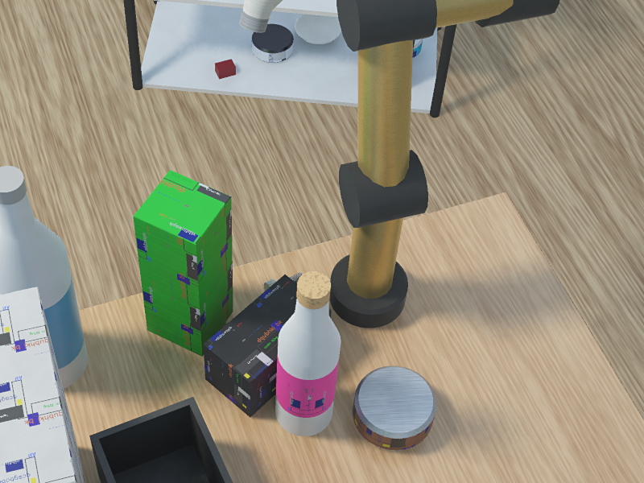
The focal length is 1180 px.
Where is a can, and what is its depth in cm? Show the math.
Location: (394, 407)
Edge pixels: (386, 448), (402, 367)
Apparent size = √((402 - 386)² + (448 - 367)²) = 83 px
Physical size ≈ 8.7 cm
Depth = focal length × physical size / apparent size = 1180 × 8.7 / 83 = 123.7 cm
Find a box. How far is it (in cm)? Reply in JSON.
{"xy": [251, 348], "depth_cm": 119.4}
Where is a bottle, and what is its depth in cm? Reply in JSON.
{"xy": [43, 269], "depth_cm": 108.3}
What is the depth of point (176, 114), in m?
2.305
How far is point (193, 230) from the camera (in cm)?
111.7
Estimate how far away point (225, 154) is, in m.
2.251
